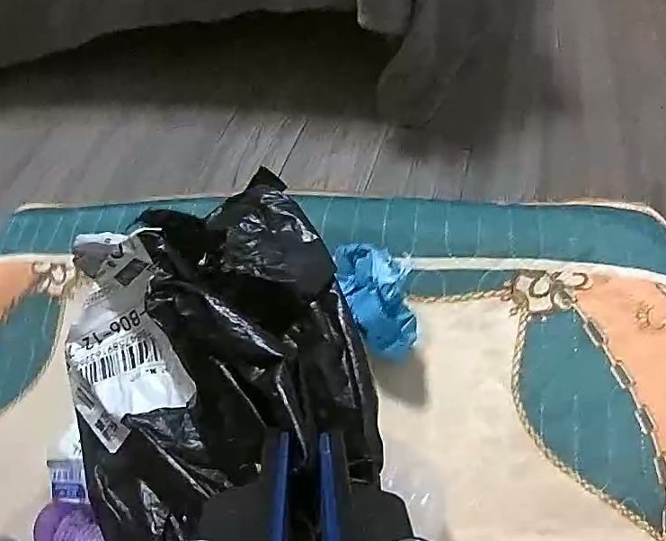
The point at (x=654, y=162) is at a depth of 67.2 centimetres.
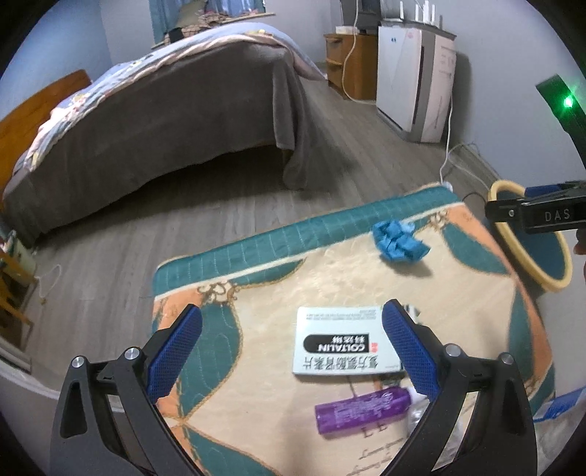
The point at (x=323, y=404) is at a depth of 16.7 centimetres.
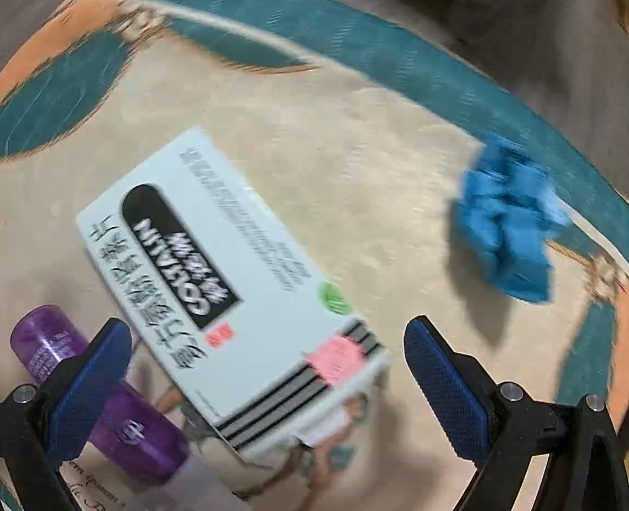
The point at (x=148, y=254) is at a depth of 12.2 centimetres.
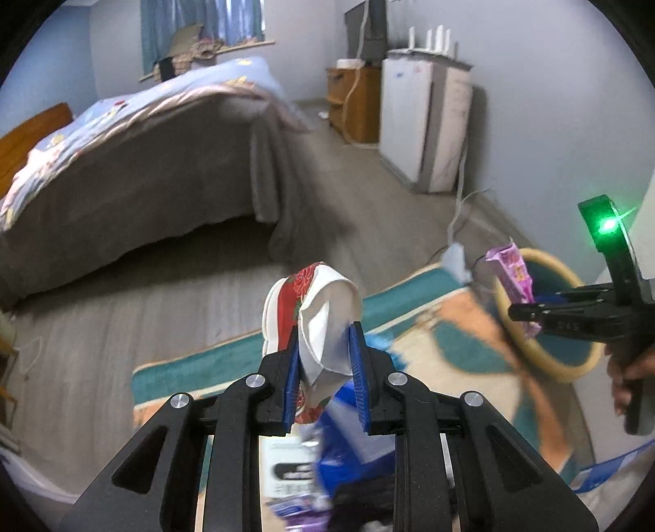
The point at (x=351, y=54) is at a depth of 132.3 centimetres.
